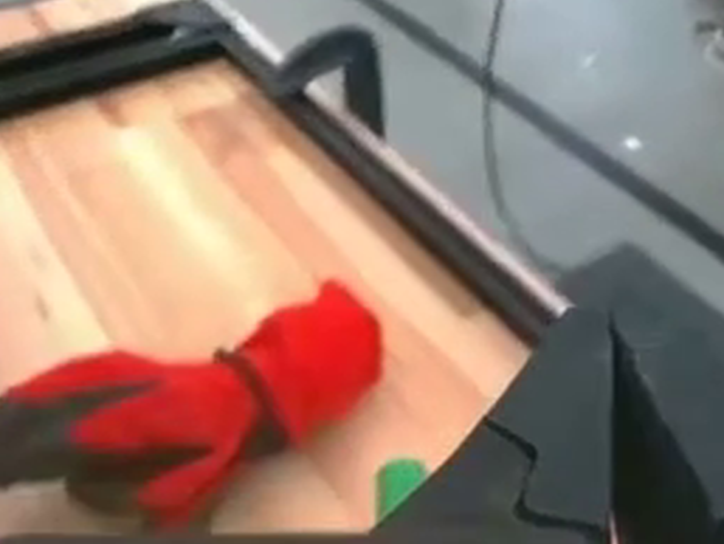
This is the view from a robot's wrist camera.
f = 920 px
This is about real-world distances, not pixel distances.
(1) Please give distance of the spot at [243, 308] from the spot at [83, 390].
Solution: Roughly 13.8 centimetres.
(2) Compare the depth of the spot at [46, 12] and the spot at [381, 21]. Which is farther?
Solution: The spot at [381, 21].
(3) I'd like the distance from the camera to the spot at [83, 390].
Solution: Roughly 41.5 centimetres.
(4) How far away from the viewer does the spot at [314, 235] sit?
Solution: Roughly 58.6 centimetres.
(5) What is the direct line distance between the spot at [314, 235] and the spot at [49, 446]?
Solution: Roughly 24.0 centimetres.
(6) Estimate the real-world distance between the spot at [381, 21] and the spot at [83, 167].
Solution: Roughly 208.8 centimetres.
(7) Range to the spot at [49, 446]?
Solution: Roughly 38.2 centimetres.
